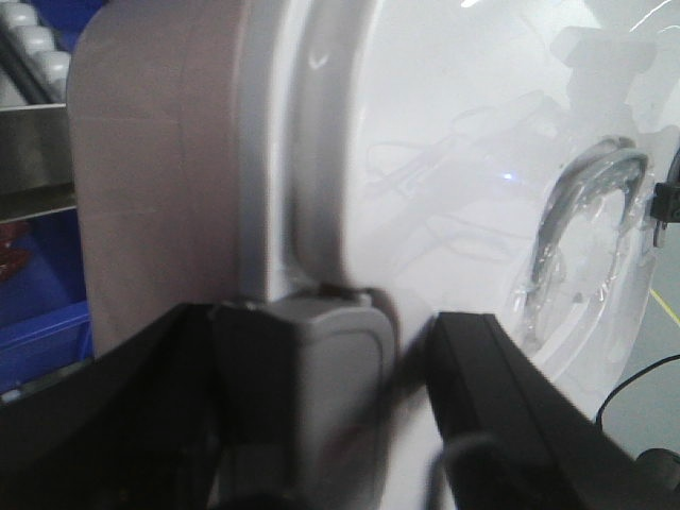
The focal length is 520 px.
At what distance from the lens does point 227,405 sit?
94 millimetres

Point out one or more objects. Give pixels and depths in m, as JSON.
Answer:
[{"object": "white bin", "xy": [425, 159], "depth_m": 0.104}]

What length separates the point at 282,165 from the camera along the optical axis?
0.286 feet

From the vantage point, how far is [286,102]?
0.086m

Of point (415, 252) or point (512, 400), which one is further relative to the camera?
point (415, 252)

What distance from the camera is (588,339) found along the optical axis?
0.808 feet

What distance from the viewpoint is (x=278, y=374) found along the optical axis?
0.275 ft

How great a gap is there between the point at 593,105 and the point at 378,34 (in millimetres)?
105

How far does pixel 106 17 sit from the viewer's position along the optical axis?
11.1cm

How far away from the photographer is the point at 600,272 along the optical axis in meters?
0.221

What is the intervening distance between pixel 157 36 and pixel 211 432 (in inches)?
2.77

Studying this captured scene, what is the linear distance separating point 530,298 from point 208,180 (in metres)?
0.123

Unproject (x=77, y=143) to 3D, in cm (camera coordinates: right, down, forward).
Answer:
(-5.4, -1.9, 11.4)

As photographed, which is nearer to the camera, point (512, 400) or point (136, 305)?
point (512, 400)

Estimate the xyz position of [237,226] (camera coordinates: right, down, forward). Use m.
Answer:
(-0.015, -0.001, 0.091)

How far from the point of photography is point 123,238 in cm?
11.2

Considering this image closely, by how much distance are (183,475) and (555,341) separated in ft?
0.586

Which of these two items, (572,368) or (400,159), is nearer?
(400,159)
